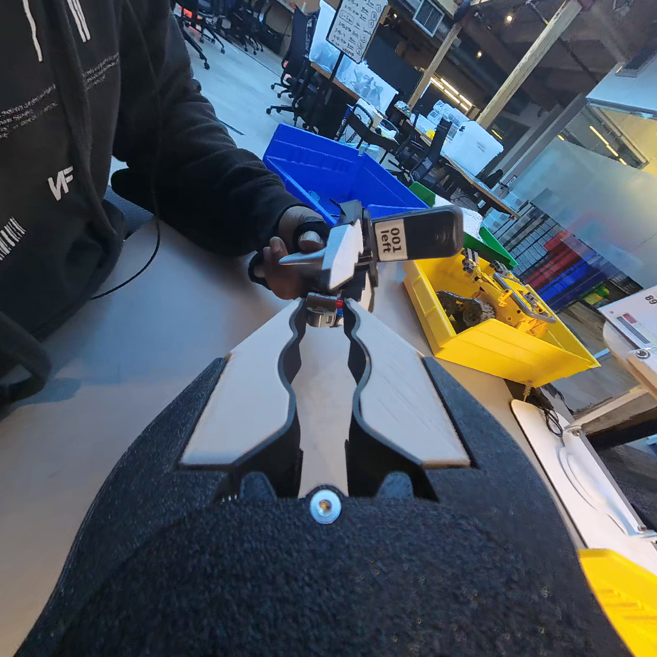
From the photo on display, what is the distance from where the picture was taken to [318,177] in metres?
0.580

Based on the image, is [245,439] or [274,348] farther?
[274,348]

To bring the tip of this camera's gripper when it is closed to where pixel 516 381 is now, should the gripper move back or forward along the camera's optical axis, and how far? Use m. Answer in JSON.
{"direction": "forward", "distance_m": 0.343}

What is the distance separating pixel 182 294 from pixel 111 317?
0.062m

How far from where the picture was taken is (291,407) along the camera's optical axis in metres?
0.076

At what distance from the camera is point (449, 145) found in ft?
11.727

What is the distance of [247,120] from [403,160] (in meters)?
2.292

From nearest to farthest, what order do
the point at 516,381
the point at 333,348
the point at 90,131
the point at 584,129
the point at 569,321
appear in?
the point at 90,131
the point at 333,348
the point at 516,381
the point at 569,321
the point at 584,129

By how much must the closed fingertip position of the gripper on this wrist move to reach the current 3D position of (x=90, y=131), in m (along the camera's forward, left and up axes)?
(0.025, 0.154, 0.112)

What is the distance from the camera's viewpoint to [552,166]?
15.576ft

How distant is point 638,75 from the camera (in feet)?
12.064

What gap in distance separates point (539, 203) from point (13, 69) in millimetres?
6354

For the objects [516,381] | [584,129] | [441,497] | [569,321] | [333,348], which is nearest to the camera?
[441,497]

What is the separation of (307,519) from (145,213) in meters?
0.364

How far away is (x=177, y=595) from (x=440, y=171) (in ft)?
14.691

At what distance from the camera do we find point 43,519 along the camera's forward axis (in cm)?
13.7

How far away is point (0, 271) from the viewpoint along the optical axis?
139 mm

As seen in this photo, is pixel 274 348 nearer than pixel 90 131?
Yes

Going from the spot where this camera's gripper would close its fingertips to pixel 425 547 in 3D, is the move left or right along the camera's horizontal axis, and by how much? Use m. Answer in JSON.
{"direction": "right", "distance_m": 0.016}

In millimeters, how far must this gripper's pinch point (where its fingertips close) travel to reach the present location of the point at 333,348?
172

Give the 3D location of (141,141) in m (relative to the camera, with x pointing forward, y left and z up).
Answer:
(0.273, 0.185, 0.186)

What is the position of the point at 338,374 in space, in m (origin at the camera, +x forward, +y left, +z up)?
(0.299, -0.011, -0.050)

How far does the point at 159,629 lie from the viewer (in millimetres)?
38

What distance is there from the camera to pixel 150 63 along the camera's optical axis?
234 millimetres

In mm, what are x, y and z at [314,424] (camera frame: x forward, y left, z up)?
(246, 13, -86)

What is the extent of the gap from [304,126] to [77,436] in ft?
13.108

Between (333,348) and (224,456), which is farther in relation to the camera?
(333,348)
